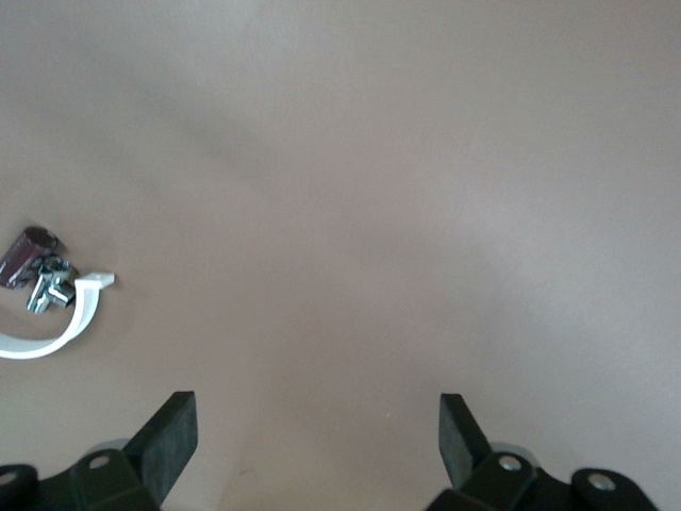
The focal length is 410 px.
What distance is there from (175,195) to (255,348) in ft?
0.573

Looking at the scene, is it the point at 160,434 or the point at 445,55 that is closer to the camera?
the point at 160,434

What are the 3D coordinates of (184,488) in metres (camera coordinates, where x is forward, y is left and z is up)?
(0.490, 0.191, -0.273)

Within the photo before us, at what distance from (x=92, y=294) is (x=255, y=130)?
229 mm

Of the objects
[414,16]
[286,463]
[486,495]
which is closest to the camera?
[486,495]

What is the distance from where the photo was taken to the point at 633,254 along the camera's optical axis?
0.400 m

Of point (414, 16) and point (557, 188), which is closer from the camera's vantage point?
point (414, 16)

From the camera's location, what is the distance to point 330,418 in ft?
1.507

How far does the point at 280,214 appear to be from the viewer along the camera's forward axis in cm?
39.3

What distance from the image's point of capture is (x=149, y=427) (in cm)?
12.2

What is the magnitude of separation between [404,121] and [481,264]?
15.6 centimetres

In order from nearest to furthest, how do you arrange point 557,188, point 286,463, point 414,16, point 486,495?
point 486,495
point 414,16
point 557,188
point 286,463

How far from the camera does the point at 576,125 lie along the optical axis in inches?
14.41

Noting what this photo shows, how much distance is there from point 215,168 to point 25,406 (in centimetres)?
35.4

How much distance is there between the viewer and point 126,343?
435 mm

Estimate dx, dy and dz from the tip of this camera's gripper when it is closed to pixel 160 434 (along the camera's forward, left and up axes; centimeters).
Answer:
(-4.4, 4.4, 1.1)

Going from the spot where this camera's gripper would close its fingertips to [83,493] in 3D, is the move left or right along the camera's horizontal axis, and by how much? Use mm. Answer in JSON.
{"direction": "left", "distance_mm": 49}

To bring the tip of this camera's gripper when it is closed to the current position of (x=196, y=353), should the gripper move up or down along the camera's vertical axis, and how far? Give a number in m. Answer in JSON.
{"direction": "down", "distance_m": 0.038}

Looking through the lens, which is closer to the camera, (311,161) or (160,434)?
(160,434)

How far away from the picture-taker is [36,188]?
15.30 inches

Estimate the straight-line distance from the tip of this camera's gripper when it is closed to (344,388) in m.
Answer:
0.294

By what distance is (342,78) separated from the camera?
357 mm

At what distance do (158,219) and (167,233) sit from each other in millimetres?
16

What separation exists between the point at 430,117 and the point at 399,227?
0.336 feet

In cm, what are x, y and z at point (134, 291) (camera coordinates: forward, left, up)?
(41.8, 21.3, -3.2)

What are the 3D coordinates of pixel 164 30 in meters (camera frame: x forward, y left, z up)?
(0.348, 0.153, 0.196)

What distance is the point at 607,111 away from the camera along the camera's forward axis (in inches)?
14.28
